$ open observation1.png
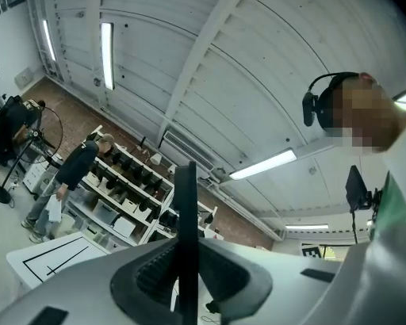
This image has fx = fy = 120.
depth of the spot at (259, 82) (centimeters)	138
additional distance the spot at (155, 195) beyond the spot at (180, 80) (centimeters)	65
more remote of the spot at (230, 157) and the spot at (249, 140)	spot at (230, 157)
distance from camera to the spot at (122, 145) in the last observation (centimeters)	275
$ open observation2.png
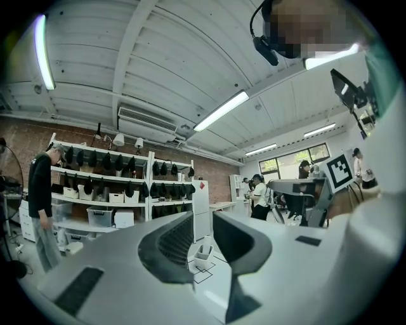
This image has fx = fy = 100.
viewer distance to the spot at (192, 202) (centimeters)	218
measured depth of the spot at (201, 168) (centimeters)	361
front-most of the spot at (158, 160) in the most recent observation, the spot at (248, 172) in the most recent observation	spot at (158, 160) in the most recent observation
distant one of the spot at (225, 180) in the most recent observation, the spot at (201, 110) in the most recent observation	spot at (225, 180) in the most recent observation
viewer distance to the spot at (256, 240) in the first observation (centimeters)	375
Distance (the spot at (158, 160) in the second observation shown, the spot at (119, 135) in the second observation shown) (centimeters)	93
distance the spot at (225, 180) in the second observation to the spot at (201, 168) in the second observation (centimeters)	141
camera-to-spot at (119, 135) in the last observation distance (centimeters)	149
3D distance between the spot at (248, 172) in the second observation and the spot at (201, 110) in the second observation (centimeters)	425
